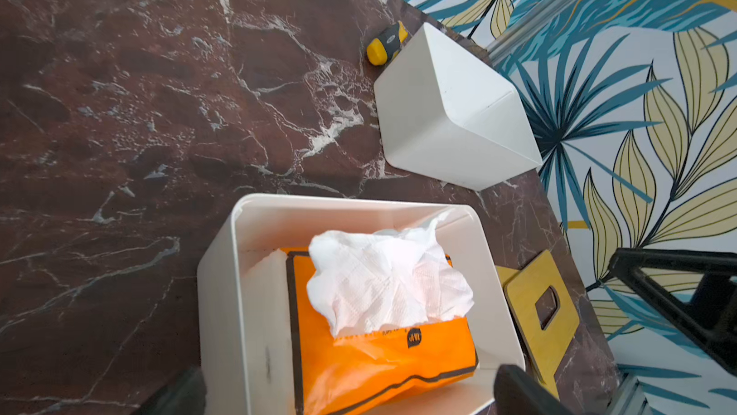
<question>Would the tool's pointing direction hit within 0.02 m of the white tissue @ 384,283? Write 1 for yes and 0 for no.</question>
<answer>0</answer>
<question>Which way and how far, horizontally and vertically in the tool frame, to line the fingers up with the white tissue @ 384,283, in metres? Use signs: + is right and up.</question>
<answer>0.021, -0.030</answer>
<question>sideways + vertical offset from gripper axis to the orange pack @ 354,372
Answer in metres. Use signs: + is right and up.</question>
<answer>0.003, -0.056</answer>
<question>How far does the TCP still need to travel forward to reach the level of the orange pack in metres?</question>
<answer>0.042</answer>
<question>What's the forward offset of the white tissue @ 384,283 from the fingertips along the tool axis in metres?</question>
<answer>0.078</answer>
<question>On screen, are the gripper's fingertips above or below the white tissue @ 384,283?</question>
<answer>below</answer>
